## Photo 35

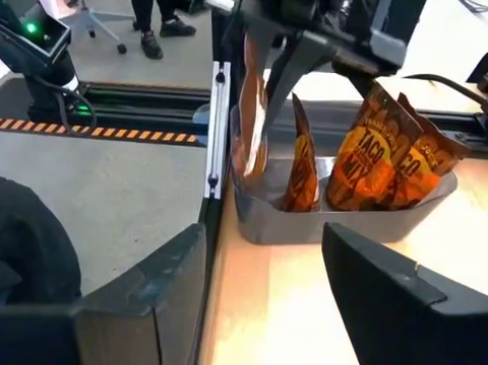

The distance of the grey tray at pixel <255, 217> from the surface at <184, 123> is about 19 cm.
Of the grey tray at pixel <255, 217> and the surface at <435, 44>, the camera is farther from the surface at <435, 44>.
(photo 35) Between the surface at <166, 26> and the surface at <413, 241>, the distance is 269 cm.
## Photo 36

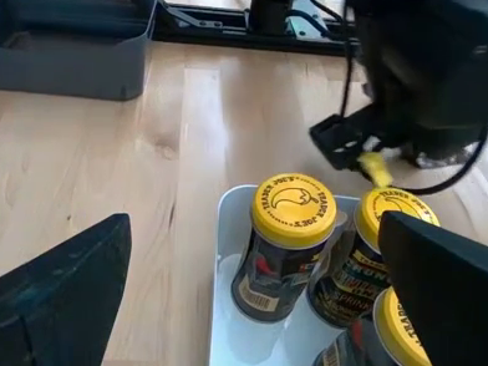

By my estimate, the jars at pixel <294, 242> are 23 cm from the camera.
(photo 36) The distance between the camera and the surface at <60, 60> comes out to 40 cm.
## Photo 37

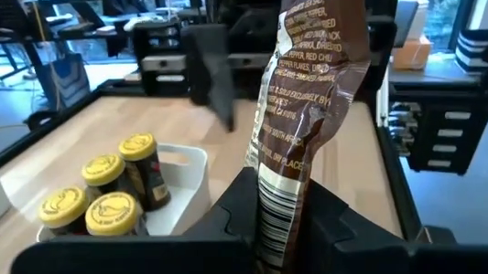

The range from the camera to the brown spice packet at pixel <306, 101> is 8 cm.
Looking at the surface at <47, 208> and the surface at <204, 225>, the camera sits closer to the surface at <204, 225>.
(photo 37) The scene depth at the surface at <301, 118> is 8 cm.
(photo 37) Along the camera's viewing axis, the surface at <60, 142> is 64 cm out.
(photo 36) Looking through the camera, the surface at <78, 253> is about 8 cm away.
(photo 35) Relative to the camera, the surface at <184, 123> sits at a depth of 43 cm.
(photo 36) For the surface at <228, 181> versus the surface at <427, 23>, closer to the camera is the surface at <427, 23>.
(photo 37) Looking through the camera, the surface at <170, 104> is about 75 cm away.
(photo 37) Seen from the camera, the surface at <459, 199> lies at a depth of 159 cm.
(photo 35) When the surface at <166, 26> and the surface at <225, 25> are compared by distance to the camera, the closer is the surface at <225, 25>.
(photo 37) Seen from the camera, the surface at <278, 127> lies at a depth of 8 cm.
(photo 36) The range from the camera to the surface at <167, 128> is 43 cm.
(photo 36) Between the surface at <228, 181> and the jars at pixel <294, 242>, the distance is 18 cm.
